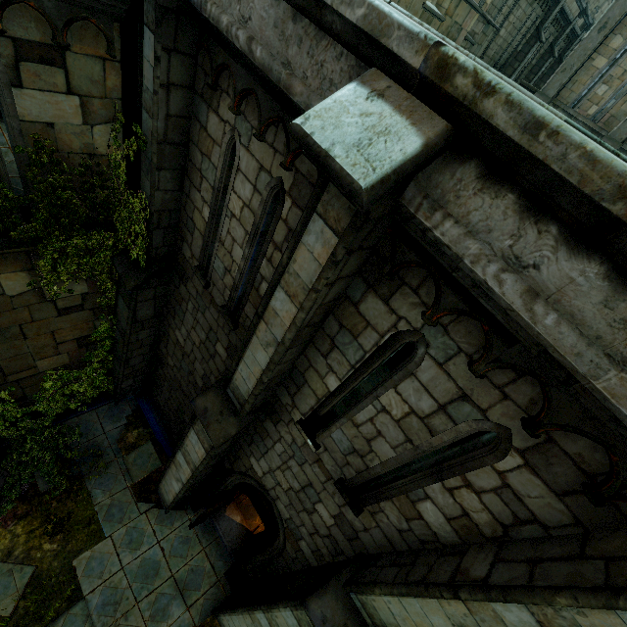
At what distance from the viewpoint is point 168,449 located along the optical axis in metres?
9.05

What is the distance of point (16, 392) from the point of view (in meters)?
7.32

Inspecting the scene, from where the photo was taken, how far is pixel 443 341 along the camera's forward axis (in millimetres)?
2635

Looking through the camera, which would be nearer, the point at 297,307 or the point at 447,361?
the point at 447,361

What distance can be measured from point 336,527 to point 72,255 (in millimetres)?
6473

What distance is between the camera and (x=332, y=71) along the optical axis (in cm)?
240

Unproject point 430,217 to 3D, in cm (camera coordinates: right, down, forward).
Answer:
(81, -66, 216)

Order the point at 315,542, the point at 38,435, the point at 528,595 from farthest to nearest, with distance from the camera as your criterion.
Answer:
the point at 38,435
the point at 315,542
the point at 528,595

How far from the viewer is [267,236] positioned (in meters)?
3.89

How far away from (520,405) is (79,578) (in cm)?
972

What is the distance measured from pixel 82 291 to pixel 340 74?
6.71m

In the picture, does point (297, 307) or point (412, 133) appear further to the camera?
point (297, 307)

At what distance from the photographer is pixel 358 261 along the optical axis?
2.79m

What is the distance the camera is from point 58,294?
6254 millimetres

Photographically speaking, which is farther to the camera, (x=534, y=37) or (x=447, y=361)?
(x=534, y=37)

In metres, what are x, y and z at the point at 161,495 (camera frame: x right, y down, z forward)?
(-3.99, 4.76, 8.22)

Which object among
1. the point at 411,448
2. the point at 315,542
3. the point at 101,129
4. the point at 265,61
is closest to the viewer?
the point at 265,61

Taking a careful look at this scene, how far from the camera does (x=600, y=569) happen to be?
1.95 metres

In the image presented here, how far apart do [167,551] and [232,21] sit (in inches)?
410

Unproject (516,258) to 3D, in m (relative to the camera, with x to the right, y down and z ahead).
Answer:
(1.23, -0.33, 1.90)

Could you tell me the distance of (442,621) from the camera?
116 inches

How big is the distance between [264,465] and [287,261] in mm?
4344

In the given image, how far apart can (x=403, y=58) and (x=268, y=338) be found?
279cm
